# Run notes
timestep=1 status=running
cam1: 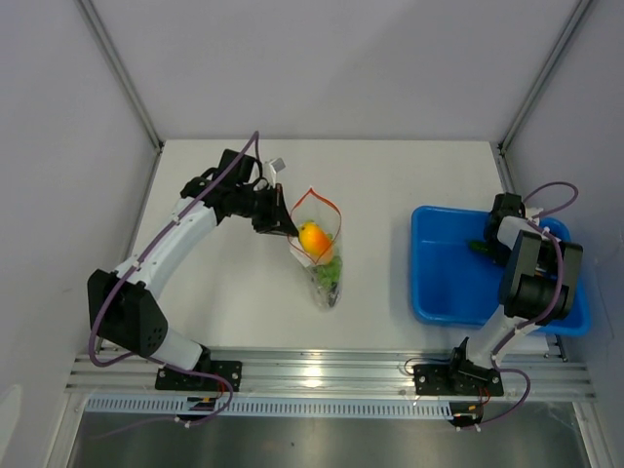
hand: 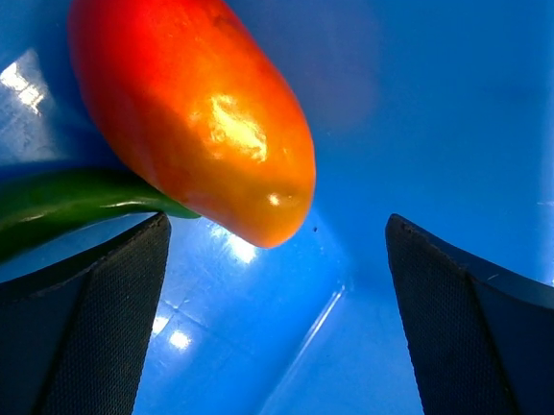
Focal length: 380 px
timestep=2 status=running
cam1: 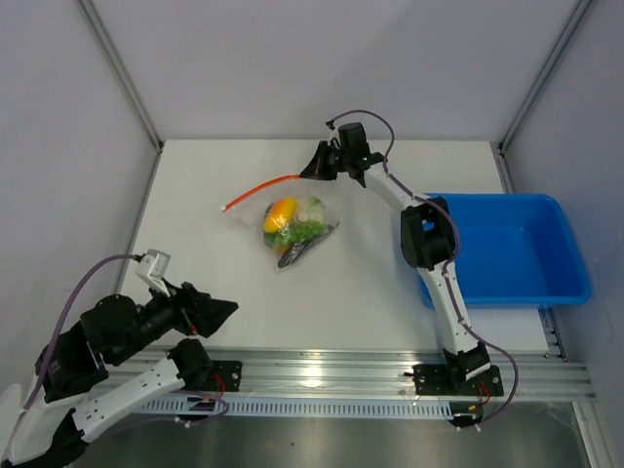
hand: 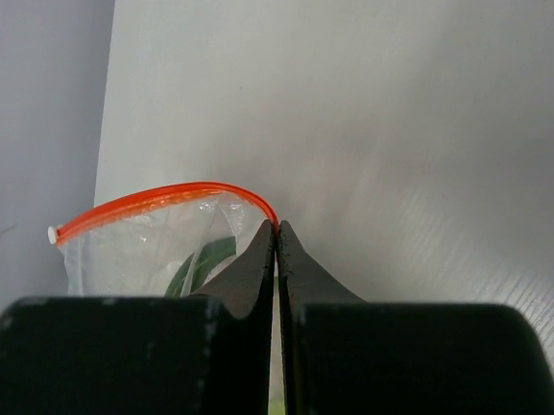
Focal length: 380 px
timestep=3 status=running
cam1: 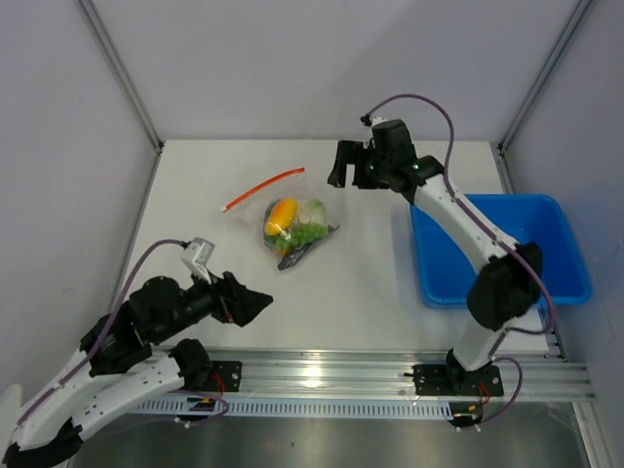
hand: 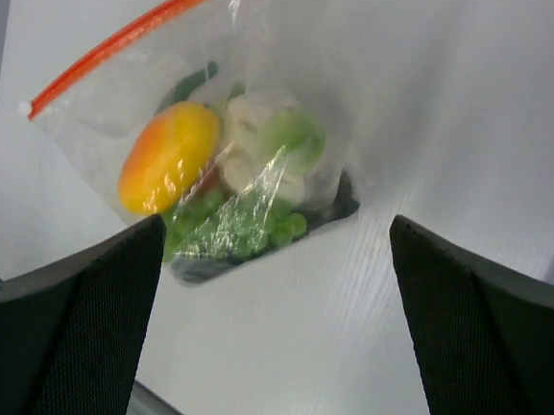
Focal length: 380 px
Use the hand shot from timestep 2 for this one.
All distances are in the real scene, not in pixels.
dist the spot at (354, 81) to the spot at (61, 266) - 27.8 inches
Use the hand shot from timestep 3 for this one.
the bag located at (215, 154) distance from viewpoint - 12.4 inches
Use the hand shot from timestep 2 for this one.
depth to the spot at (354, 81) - 8.1 inches
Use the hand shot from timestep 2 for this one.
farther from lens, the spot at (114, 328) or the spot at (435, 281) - the spot at (435, 281)
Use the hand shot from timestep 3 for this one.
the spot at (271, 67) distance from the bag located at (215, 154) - 4.8 inches
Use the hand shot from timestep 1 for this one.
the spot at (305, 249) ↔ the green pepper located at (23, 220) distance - 6.9 inches
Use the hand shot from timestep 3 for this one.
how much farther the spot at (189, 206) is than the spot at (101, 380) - 8.5 inches
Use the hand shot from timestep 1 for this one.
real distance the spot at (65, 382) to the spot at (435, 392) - 3.6 inches
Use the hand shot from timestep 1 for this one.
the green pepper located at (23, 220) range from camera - 4.8 inches
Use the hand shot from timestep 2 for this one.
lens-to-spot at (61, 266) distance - 28.1 inches
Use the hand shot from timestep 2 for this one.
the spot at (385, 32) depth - 7.5 inches
